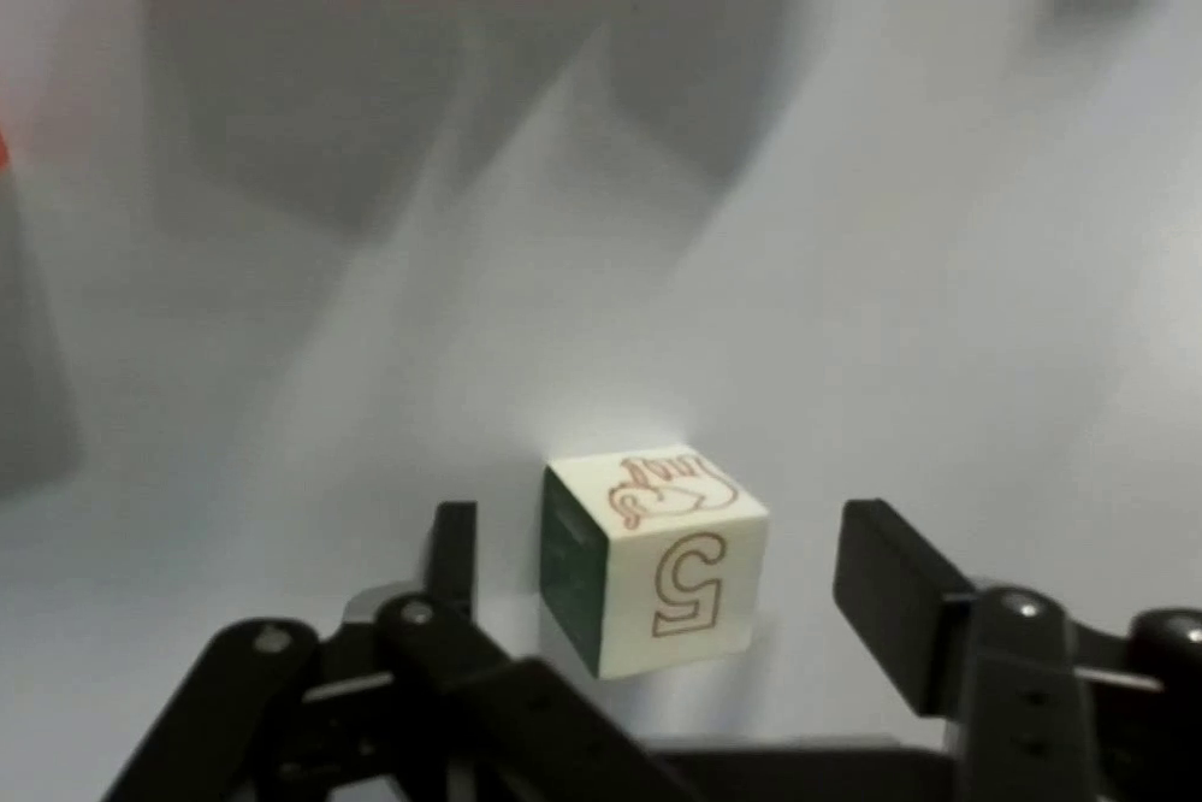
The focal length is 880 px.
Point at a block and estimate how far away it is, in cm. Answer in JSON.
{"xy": [653, 534], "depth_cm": 14.4}
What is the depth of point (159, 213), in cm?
13.3
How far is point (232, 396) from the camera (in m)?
0.147
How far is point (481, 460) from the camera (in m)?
0.165
